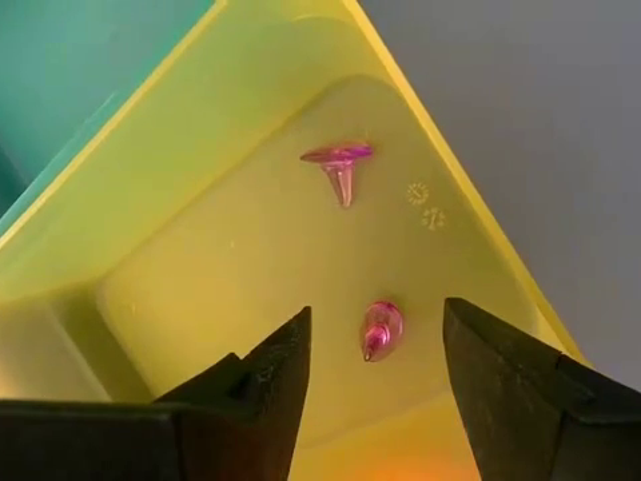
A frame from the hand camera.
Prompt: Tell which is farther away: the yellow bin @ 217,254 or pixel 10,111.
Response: pixel 10,111

